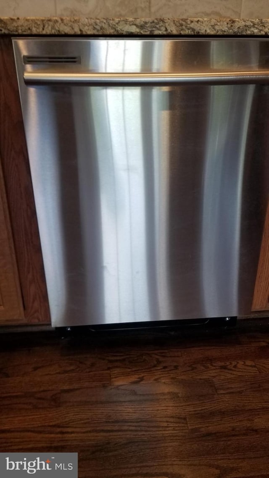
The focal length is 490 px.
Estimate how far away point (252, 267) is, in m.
1.406
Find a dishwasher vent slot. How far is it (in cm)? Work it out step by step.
Position in the image: (50, 59)
Edges: (23, 59), (80, 59)
Size in the image = 80 - 23 = 57 px
Actual size ≈ 13.0 cm
Distance = focal length · actual size / size in the image = 490 · 13.0 / 57 = 111.8 cm
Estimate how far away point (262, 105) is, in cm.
120.1
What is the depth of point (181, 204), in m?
1.291
